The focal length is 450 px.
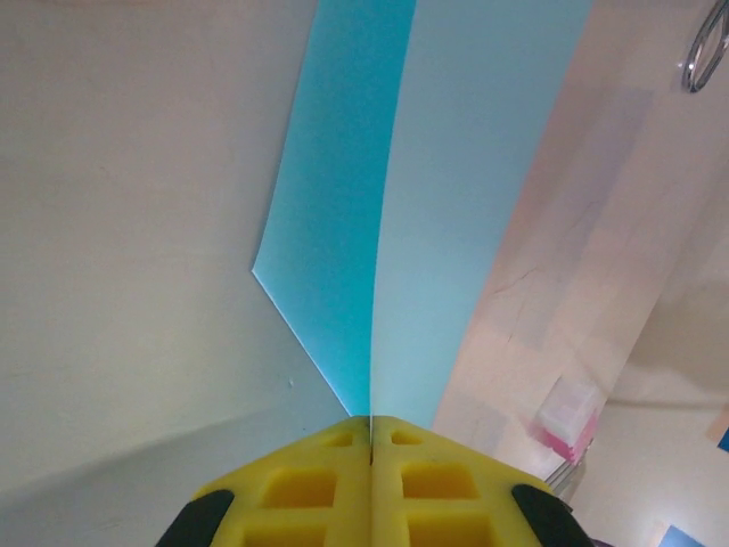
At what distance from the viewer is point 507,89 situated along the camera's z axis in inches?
4.95

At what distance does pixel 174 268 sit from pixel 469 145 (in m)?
0.085

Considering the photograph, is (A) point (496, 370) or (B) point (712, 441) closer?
(A) point (496, 370)

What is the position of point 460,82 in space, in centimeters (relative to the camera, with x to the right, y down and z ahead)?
(2.3, -4.7, 11.0)

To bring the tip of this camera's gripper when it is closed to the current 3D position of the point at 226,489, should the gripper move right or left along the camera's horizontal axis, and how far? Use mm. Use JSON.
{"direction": "left", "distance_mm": 22}

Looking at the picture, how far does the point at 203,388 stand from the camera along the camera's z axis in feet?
0.294

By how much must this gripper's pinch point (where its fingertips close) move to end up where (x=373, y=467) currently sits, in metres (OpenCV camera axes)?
(0.000, -0.005, -0.024)

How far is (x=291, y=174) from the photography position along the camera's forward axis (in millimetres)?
83

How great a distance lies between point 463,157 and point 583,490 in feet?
2.362

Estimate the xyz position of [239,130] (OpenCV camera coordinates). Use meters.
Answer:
(-0.021, -0.024, 0.074)

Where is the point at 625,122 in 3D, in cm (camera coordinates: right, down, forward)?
(12.3, -7.1, 20.9)

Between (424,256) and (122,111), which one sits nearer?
(122,111)

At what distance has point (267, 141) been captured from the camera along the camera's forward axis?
0.078m

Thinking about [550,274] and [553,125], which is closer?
[553,125]

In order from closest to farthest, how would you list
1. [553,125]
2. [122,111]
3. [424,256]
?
[122,111], [424,256], [553,125]

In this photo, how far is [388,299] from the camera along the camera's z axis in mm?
125

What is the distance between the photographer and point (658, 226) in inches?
14.51

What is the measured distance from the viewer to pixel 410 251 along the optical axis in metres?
0.123

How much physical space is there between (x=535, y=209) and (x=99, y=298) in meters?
0.153

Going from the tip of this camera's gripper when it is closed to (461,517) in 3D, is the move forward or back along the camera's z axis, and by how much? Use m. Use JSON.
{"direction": "back", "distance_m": 0.035}

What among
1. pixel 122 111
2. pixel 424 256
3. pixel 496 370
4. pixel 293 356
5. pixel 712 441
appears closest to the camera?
pixel 122 111

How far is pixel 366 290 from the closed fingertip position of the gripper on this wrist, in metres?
0.035

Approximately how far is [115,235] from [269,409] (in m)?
0.058

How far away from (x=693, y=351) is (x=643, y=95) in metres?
0.515

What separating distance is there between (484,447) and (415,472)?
20.5cm

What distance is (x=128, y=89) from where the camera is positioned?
6.0cm

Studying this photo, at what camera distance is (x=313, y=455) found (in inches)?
2.91
